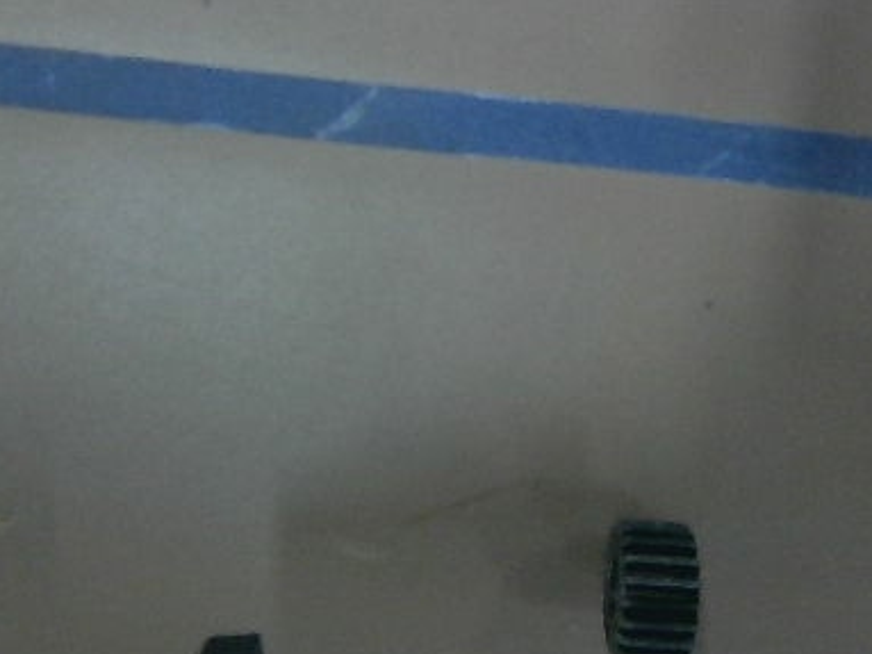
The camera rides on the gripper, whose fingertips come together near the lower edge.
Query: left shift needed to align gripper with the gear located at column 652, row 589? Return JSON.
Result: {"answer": false}
